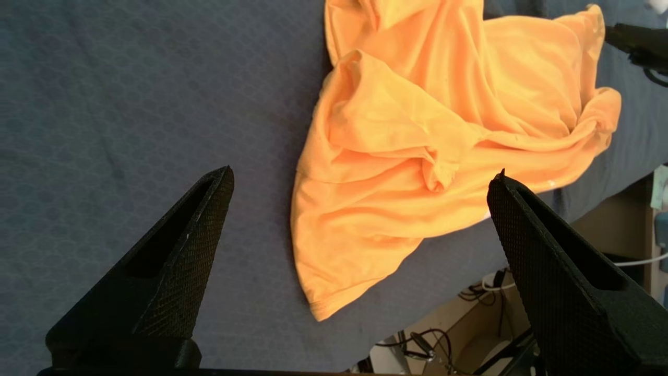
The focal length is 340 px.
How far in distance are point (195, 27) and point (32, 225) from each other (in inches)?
5.04

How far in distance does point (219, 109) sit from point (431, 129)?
0.18m

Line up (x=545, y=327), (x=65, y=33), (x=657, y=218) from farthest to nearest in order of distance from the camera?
(x=657, y=218) > (x=65, y=33) > (x=545, y=327)

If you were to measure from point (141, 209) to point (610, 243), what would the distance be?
141.6 centimetres

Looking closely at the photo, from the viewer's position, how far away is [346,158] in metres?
0.24

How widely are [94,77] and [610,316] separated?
212mm

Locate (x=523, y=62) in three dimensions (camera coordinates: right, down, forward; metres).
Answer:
(0.219, -0.150, 0.379)

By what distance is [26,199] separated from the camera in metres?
0.15

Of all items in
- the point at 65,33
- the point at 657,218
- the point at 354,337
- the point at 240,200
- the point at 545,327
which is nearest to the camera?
the point at 545,327

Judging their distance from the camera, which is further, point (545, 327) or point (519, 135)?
point (519, 135)

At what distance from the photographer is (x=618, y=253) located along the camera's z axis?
43.44 inches

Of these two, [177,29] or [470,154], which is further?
[470,154]

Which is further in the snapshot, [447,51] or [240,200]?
[447,51]

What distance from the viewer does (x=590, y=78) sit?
0.46 metres

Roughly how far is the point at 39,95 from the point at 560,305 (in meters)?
0.21

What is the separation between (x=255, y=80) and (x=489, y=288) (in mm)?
1373

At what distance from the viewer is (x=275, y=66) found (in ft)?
0.71

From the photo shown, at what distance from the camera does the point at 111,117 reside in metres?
0.17

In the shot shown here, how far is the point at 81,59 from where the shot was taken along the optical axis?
0.16 meters

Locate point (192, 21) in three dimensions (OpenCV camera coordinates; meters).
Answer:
(-0.077, -0.096, 0.185)

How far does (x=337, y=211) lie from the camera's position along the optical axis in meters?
0.25

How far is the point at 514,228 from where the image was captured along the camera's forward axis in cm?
10.0

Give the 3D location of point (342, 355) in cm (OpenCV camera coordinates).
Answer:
(0.8, 13.7, 28.6)
